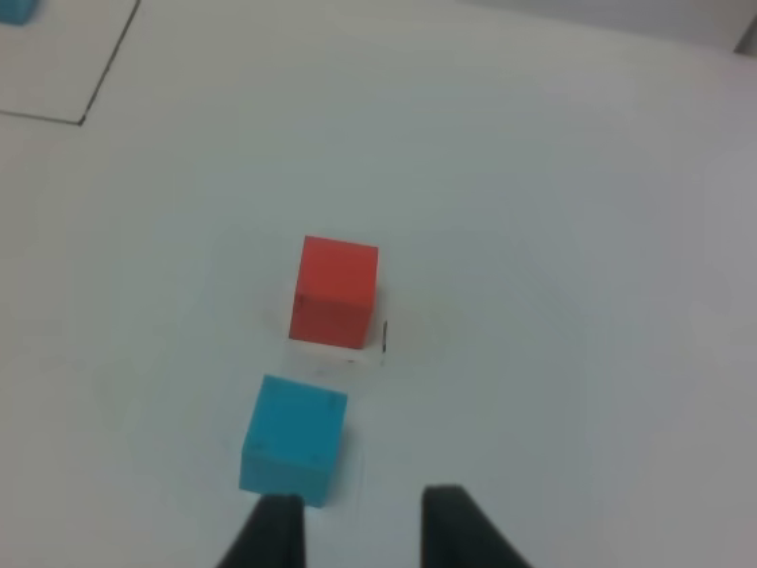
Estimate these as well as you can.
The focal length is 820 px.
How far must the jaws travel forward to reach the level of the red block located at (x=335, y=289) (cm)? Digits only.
28.3
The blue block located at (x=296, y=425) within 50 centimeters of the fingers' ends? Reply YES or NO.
YES
